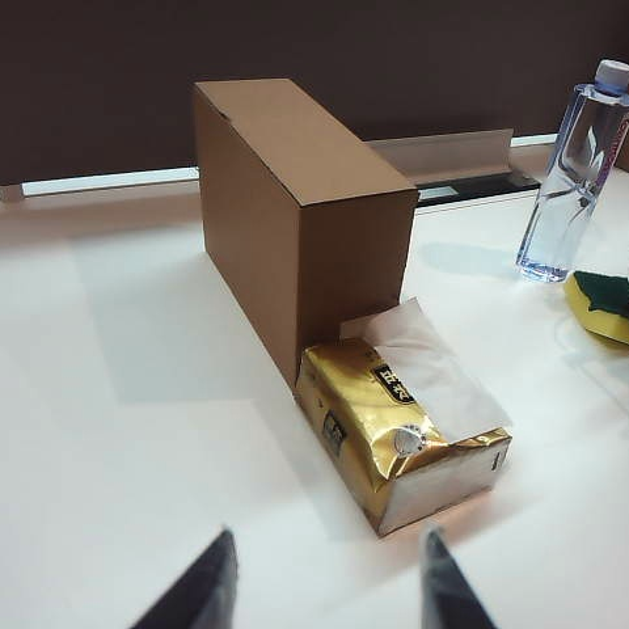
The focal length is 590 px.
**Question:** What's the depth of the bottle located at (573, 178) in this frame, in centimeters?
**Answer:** 61.1 cm from the camera.

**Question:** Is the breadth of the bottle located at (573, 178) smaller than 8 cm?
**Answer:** Yep

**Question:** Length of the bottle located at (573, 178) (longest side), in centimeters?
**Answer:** It's 23.4 cm long.

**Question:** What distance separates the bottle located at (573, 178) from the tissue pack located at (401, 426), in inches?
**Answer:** Somewhere around 14.1 in.

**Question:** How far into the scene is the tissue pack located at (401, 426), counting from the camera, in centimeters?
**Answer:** Roughly 38.6 cm.

